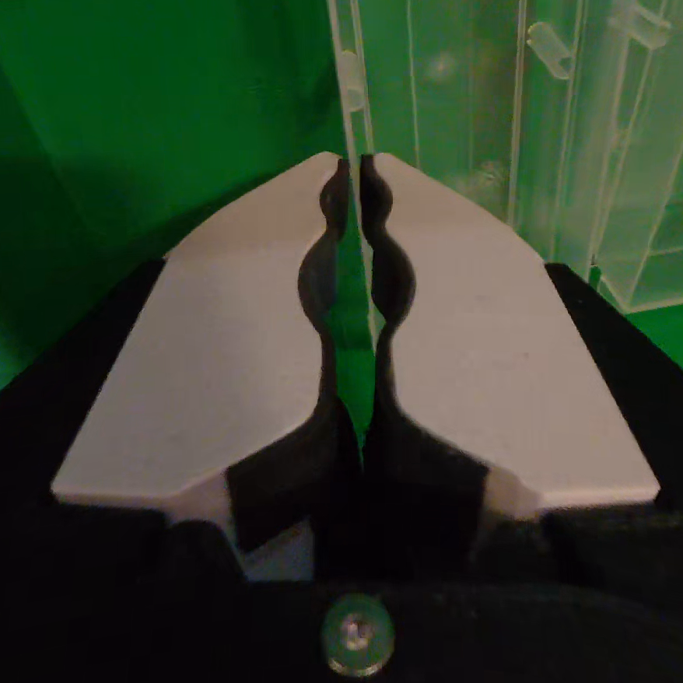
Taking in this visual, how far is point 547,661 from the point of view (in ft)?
0.18

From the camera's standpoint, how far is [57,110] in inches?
5.66

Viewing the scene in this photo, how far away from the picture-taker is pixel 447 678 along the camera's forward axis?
5.4cm

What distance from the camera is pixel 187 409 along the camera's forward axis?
0.252 feet

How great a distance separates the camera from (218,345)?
0.08 meters

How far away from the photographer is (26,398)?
7.8 centimetres

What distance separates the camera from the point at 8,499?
6.9 cm

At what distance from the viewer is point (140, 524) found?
6.8cm

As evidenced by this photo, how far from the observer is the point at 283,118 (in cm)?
15.4
